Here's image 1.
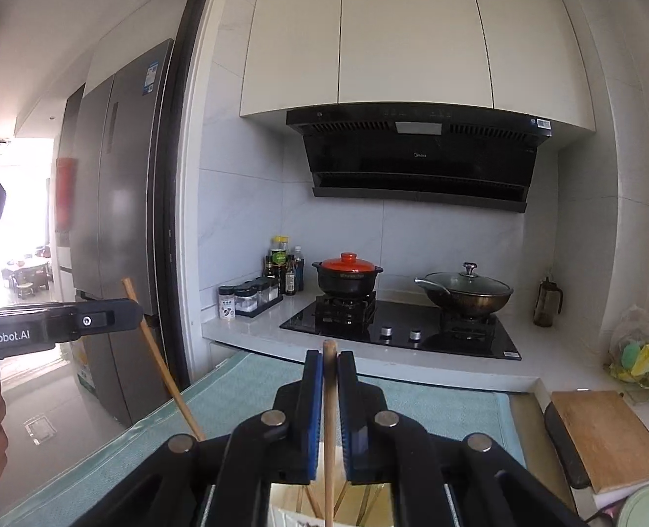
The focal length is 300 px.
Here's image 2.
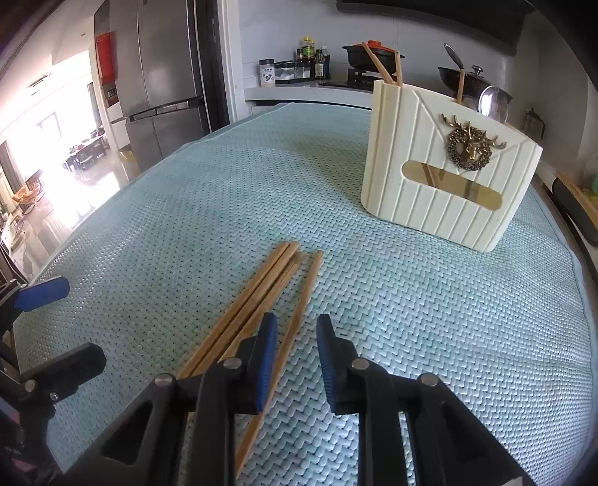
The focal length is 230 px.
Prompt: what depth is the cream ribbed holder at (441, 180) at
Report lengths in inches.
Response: 6 in

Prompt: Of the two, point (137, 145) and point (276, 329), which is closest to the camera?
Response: point (276, 329)

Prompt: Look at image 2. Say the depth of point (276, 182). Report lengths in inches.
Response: 10 in

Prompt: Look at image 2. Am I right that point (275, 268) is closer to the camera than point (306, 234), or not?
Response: yes

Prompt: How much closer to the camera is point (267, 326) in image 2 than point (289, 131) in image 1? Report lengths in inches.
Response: 45 in

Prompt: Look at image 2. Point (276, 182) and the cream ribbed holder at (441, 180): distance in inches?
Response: 7 in

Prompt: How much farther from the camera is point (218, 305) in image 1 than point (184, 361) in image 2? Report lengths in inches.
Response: 35 in

